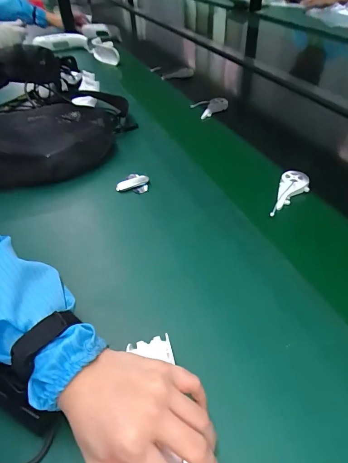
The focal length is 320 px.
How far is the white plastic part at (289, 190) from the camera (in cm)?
51.2
